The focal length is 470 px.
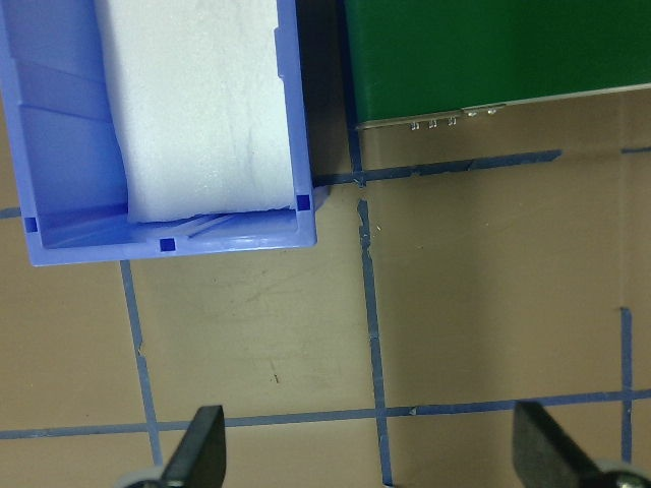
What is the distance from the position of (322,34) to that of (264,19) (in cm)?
5.6

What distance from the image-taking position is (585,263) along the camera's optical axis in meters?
0.442

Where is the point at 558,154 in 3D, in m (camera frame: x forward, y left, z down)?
(0.427, -0.209, -0.083)

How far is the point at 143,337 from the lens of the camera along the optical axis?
1.581 ft

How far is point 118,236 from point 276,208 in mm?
130

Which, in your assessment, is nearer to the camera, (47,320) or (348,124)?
(348,124)

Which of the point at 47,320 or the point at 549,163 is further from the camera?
the point at 47,320

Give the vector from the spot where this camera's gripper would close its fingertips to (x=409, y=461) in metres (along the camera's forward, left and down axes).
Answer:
(0.327, -0.071, 0.165)

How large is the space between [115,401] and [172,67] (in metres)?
0.342

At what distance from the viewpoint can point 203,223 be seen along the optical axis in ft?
1.294

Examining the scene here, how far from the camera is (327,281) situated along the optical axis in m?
0.461

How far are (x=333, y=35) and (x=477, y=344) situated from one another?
320 millimetres

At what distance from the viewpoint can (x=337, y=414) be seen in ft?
1.585

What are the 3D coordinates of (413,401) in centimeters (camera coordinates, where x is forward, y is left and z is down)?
(47.6, -8.6, 15.7)

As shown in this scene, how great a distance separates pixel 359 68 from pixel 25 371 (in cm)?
45.7

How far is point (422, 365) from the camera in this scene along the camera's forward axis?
1.538ft

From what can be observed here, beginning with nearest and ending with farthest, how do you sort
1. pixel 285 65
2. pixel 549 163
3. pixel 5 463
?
1. pixel 285 65
2. pixel 549 163
3. pixel 5 463

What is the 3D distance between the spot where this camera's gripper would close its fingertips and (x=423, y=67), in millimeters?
279

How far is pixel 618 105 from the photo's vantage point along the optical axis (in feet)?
1.366

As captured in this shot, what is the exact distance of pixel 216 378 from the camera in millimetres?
485

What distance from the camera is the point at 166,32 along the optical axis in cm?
39.9

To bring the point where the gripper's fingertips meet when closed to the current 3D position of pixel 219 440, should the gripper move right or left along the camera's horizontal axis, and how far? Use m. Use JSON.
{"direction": "left", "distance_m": 0.045}

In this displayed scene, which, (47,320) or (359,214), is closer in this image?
(359,214)

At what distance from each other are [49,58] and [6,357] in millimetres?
325

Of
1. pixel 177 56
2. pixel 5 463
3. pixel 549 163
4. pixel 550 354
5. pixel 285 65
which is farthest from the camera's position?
pixel 5 463

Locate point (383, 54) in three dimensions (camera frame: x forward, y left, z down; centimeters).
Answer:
(35.5, -4.2, -14.4)

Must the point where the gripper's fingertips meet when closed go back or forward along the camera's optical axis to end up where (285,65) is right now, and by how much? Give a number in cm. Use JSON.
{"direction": "forward", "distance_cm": 13.5}
